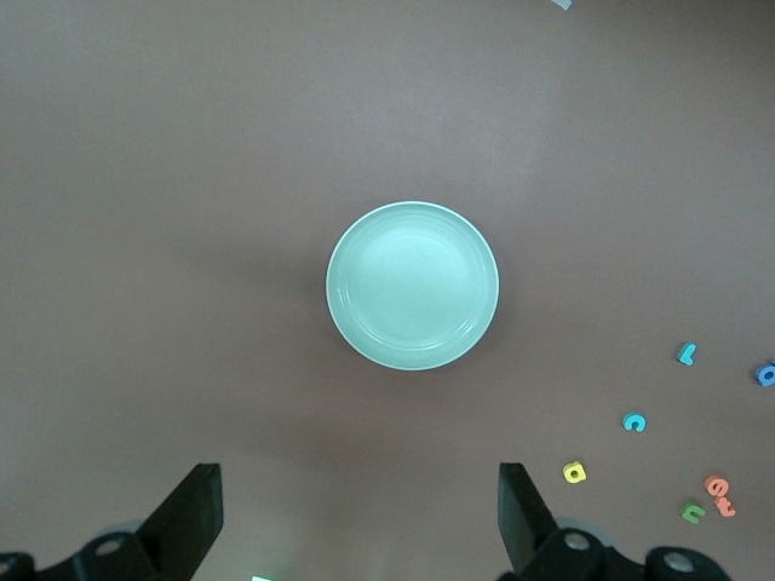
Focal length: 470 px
How far away is the green plate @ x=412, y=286 from the hand's fingertips? Use metres.
Roughly 0.399 meters.

